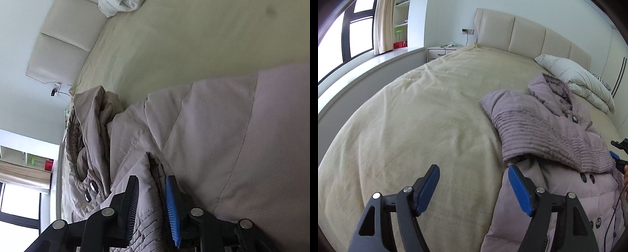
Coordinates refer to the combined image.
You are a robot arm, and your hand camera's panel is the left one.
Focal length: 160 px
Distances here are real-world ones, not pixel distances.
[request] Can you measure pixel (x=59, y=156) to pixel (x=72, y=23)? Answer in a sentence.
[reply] The segment joining pixel (x=59, y=156) and pixel (x=72, y=23) has a length of 1.43 m.
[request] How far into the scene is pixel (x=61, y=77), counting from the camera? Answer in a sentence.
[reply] The distance between the lens and pixel (x=61, y=77) is 1.39 m.
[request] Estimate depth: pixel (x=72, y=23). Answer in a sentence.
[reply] Measured from the camera, pixel (x=72, y=23) is 1.07 m away.
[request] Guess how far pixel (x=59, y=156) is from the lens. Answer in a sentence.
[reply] From the lens, pixel (x=59, y=156) is about 1.66 m away.
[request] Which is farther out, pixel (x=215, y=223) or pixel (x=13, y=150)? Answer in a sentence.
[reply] Comparing pixel (x=215, y=223) with pixel (x=13, y=150), the object at greater depth is pixel (x=13, y=150).
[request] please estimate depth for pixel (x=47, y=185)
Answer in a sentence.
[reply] The scene depth at pixel (x=47, y=185) is 1.99 m.
